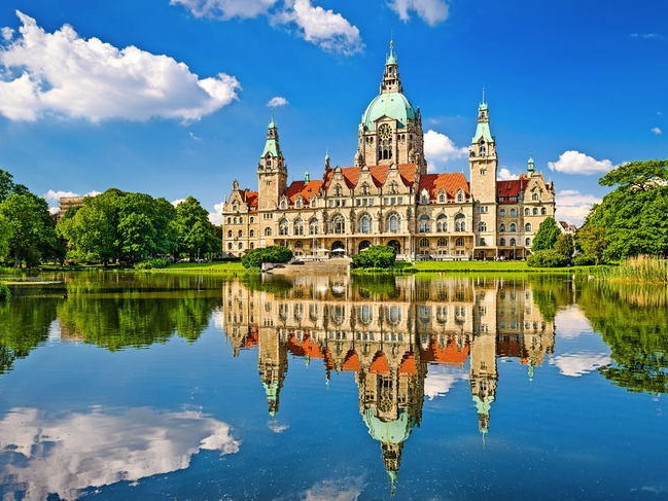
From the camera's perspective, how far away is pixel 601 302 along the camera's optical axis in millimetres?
26136

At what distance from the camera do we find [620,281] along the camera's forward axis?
136ft

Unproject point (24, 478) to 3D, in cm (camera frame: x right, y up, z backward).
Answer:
(-393, -290, -679)

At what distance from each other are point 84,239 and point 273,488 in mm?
73616

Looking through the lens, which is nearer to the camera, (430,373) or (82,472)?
(82,472)

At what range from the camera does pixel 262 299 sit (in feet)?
95.2

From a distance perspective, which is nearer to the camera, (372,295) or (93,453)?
(93,453)

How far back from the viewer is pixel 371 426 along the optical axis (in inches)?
343

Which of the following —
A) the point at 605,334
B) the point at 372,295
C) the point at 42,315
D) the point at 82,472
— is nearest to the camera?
the point at 82,472

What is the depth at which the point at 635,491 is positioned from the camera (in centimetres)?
646

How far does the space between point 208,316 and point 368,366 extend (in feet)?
37.9

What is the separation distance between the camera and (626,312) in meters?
22.0

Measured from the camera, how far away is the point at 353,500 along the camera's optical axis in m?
6.33

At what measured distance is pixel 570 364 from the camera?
508 inches

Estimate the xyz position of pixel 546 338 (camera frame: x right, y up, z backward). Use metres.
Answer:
(6.43, -2.69, -16.37)

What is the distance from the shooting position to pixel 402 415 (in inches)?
360

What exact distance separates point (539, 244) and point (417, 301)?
172 ft

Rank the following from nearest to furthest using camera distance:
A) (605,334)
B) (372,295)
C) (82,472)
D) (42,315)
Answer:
(82,472)
(605,334)
(42,315)
(372,295)

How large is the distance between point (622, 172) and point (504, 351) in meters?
51.0

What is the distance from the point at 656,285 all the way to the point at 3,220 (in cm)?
5473

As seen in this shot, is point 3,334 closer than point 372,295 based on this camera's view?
Yes

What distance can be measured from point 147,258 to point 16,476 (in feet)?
241

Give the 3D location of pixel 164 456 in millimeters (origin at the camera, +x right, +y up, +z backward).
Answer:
(-2377, -2881, -7511)
